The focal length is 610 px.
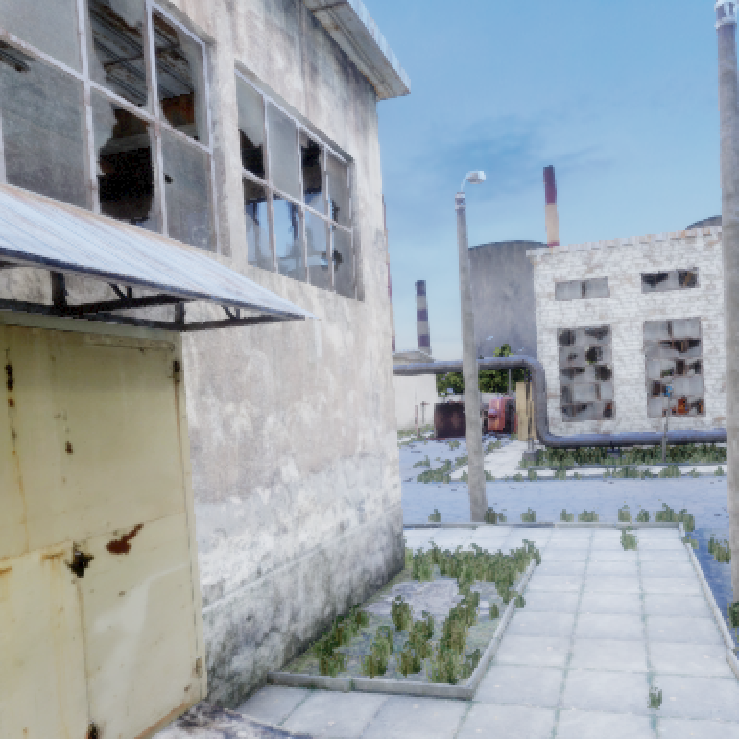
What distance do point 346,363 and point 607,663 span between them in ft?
20.4

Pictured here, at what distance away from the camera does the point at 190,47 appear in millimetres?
11856

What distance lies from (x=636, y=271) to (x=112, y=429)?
30.9 meters

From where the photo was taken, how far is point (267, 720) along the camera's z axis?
6.84 meters

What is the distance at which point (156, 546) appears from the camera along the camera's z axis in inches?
249

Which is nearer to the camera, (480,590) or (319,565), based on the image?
(319,565)

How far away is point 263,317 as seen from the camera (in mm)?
6524

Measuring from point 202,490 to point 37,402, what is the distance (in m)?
2.19

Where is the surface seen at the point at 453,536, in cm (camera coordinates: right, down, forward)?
(217, 427, 1512)

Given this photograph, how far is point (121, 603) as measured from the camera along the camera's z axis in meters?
5.86

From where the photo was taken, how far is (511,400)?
5143 cm

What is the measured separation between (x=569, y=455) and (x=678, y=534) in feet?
55.8

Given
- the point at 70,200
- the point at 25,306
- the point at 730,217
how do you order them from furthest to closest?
the point at 70,200 > the point at 730,217 > the point at 25,306

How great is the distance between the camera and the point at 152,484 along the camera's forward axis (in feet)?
20.9

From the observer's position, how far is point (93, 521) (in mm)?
5685

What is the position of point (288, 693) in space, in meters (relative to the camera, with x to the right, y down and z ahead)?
(-0.97, 4.01, 7.44)

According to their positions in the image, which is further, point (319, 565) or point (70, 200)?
point (70, 200)

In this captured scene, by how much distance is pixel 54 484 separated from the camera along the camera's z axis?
17.7ft

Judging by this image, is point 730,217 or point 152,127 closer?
point 152,127

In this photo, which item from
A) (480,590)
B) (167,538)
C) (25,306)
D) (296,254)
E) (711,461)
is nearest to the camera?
(25,306)

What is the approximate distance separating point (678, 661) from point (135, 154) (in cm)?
1481

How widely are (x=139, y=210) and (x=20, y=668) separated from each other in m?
12.0

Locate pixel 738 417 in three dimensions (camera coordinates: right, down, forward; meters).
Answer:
(5.32, 0.70, 8.23)
